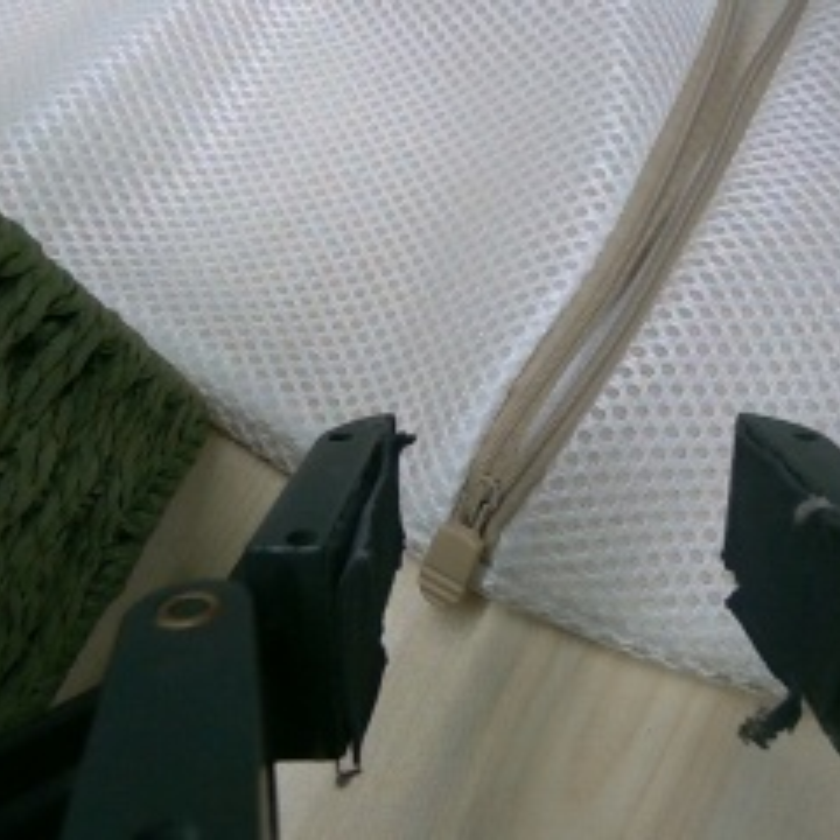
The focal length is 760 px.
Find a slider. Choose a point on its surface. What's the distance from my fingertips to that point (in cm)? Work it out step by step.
Where the fingertips would meet: at (571, 470), depth ~ 11.4 cm
Slider: at (456, 558), depth ~ 15.8 cm
Ahead = object depth - fingertip depth = 15.8 - 11.4 = 4.4 cm
Right of the fingertips ~ -2.0 cm
Down from the fingertips ~ 2.1 cm
Total distance = sqrt(ahead**2 + right**2 + down**2) = sqrt(4.4**2 + (-2.0)**2 + 2.1**2) = 5.3 cm
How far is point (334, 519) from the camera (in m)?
0.077
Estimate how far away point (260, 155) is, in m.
0.207
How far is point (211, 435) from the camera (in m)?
0.177
